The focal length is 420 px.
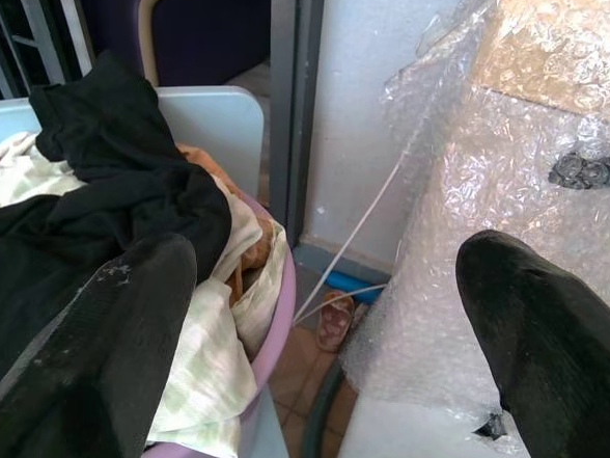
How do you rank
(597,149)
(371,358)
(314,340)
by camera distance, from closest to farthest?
1. (597,149)
2. (371,358)
3. (314,340)

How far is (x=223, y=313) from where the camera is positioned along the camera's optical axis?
261 millimetres

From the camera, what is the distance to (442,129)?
0.242m

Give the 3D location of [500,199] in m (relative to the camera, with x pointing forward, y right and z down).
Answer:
(0.227, 0.106, -0.016)

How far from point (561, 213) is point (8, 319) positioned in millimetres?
311

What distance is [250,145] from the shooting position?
51.1 cm

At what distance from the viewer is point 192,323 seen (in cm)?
24.6

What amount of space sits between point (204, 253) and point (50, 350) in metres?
0.203

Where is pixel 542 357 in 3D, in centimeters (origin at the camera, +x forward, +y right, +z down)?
(6.9, 3.9, 2.1)

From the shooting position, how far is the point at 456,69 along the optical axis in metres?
0.223

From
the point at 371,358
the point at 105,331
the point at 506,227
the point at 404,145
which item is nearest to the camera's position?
the point at 105,331

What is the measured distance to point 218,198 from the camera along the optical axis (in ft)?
0.982

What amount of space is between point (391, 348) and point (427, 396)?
51mm

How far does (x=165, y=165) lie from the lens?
0.331 m

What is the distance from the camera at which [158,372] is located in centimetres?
8.0

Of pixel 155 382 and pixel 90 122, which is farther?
pixel 90 122

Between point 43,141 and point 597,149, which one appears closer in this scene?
point 597,149

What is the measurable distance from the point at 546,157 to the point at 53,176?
1.231 ft

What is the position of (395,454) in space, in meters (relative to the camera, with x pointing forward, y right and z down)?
(0.468, 0.102, 0.254)

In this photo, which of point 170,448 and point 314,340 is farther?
point 314,340

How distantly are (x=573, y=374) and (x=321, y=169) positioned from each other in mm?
887

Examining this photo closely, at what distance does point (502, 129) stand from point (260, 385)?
0.216 m

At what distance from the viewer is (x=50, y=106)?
0.404 m
